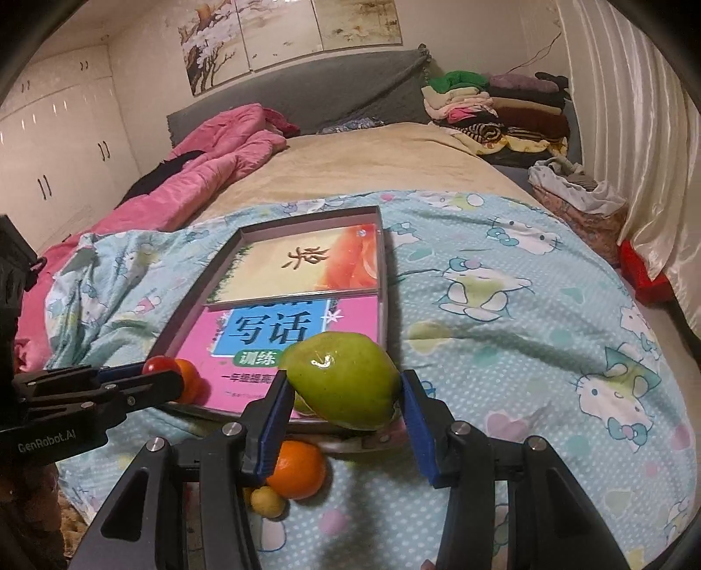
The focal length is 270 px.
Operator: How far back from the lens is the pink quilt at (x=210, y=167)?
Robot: 73.3 centimeters
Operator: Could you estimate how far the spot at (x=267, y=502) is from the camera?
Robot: 13.3 centimeters
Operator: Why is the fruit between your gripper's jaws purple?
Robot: It isn't purple; the fruit between my jaws is green.
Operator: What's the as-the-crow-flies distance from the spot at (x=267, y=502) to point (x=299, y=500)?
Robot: 2.1 centimeters
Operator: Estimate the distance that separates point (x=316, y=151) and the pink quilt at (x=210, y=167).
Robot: 44.8 centimeters
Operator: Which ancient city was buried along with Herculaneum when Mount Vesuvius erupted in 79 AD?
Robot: Pompeii was buried in that eruption.
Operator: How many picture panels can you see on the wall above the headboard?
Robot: Three panels.
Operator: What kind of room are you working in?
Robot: I'm in a bedroom, working over a bed.
